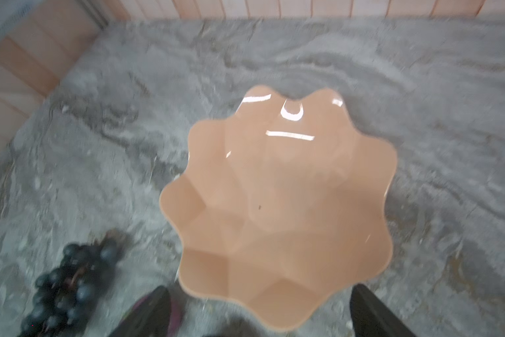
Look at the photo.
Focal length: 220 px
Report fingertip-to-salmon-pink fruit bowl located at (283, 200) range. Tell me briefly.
195 millimeters away.

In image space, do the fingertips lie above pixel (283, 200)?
No.

